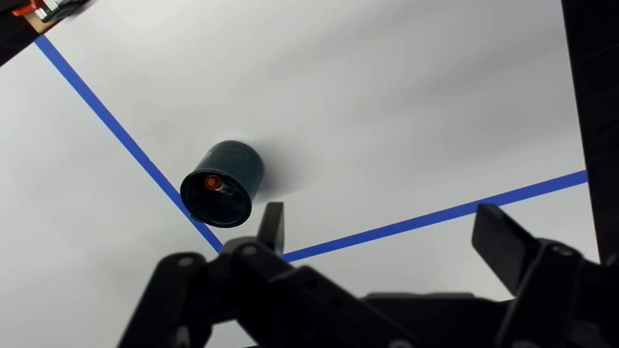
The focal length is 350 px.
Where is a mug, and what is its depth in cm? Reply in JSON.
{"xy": [236, 162], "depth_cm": 50.7}
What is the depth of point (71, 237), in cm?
75.2
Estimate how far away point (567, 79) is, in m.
0.44
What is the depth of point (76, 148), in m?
0.61
